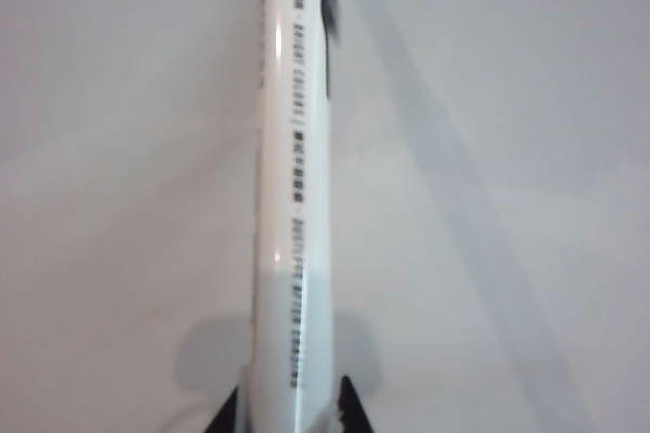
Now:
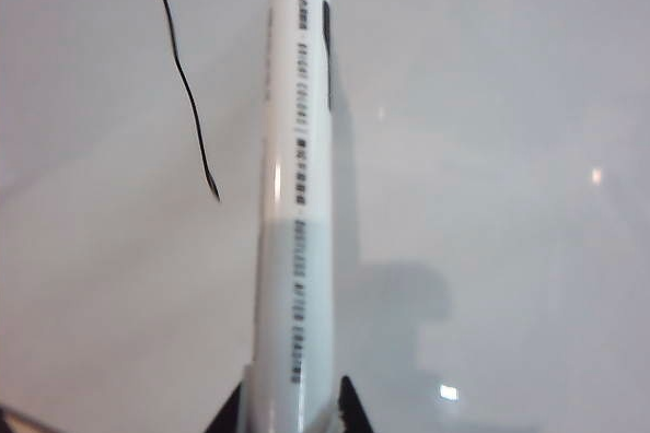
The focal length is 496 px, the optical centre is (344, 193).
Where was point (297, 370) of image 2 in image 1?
moved
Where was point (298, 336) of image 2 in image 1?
moved
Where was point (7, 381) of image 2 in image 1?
out of view
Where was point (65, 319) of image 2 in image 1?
out of view
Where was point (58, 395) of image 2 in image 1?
out of view
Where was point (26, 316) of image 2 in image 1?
out of view
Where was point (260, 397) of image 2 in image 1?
on the gripper
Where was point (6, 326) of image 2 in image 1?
out of view
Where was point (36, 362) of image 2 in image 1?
out of view
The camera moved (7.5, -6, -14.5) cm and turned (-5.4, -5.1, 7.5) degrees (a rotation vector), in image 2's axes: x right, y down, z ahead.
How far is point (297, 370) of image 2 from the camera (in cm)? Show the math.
Match in image 1: it moved, so can't triangulate
Depth by eye ≈ 9.2 cm
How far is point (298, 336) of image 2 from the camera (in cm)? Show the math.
Match in image 1: it moved, so can't triangulate
Depth by eye ≈ 9.5 cm
